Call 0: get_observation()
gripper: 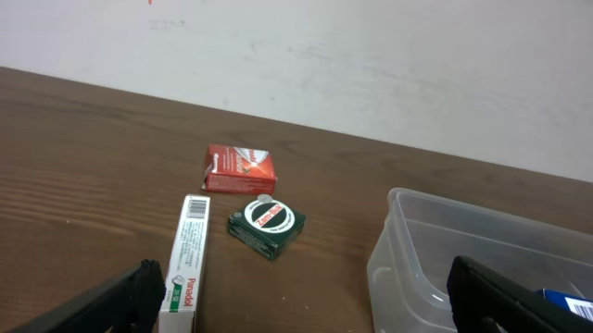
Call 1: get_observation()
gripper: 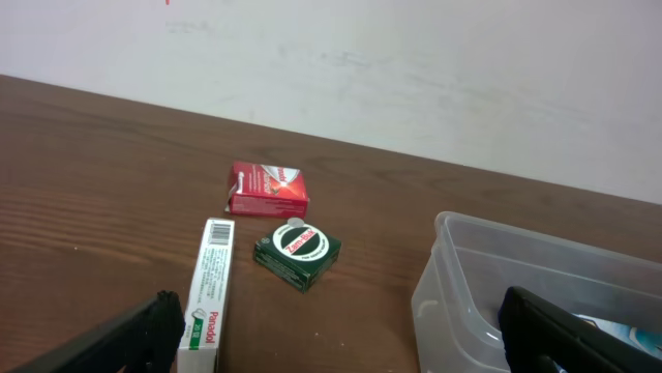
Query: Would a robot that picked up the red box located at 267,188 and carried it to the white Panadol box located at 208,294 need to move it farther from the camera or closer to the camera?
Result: Closer.
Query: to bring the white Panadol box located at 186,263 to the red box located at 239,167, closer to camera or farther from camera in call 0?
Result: Farther.
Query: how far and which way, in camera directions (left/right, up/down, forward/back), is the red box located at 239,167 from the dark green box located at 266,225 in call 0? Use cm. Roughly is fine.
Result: Left by 4 centimetres; up by 6 centimetres; forward by 7 centimetres.
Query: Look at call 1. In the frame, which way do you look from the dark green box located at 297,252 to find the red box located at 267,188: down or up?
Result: Up.
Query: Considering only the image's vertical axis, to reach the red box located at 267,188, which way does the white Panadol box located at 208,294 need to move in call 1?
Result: Up.
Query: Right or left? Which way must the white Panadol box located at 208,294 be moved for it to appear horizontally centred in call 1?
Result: Right.
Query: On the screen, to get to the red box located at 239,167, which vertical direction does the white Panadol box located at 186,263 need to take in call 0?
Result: Up.
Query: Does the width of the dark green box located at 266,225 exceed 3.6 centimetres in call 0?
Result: Yep.
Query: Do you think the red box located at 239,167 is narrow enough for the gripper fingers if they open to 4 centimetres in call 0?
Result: Nope.
